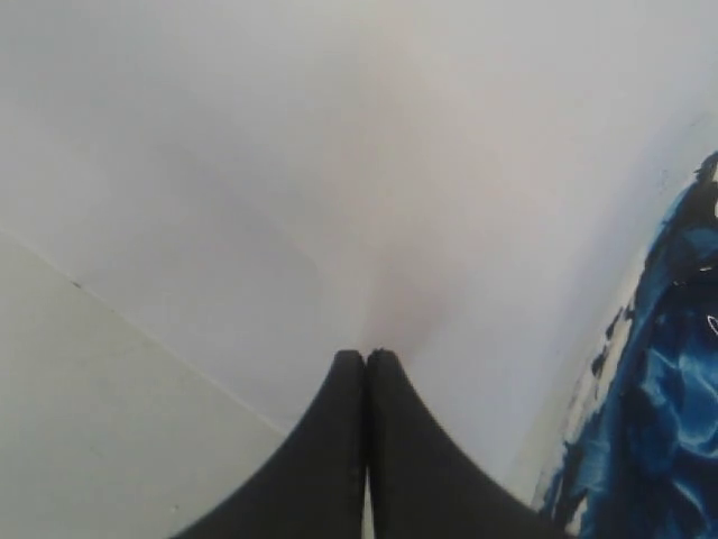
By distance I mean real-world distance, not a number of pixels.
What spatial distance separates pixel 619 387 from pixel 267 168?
0.116 meters

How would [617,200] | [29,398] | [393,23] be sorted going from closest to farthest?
[29,398], [393,23], [617,200]

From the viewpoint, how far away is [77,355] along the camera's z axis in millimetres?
113

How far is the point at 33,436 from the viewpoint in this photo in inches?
4.27

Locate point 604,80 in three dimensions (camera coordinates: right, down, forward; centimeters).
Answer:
(8.1, -5.4, 18.2)

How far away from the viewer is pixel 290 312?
0.131 metres

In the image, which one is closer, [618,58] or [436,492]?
[436,492]

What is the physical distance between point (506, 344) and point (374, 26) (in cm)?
9.4

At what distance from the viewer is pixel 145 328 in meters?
0.119

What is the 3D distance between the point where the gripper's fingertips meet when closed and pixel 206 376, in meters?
0.035

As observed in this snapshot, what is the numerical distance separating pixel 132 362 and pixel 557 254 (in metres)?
0.119

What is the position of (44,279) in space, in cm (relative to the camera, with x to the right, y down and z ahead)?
(-6.3, 0.7, 11.3)

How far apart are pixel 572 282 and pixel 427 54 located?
79mm

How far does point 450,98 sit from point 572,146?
0.147 feet

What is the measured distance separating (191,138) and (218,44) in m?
0.025

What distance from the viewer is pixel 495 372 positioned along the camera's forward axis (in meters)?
0.151

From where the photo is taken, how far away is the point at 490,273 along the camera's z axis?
15.5 cm

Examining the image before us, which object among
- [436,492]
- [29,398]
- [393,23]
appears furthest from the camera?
[393,23]

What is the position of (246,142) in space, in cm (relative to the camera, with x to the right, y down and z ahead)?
(-2.7, -2.5, 13.3)

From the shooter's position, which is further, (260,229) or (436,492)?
(260,229)

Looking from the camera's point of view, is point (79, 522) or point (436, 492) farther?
point (79, 522)

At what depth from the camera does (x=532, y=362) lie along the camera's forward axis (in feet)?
0.512

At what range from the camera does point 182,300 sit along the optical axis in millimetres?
122

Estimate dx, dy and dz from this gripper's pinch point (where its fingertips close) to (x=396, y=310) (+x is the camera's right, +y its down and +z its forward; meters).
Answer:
(0.008, -0.015, 0.023)

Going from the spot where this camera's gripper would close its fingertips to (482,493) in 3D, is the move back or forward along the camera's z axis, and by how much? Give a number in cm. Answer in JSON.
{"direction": "back", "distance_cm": 5.1}

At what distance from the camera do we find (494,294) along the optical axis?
15.5cm

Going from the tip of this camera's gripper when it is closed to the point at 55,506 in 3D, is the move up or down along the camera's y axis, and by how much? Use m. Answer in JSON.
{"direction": "down", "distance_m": 0.019}
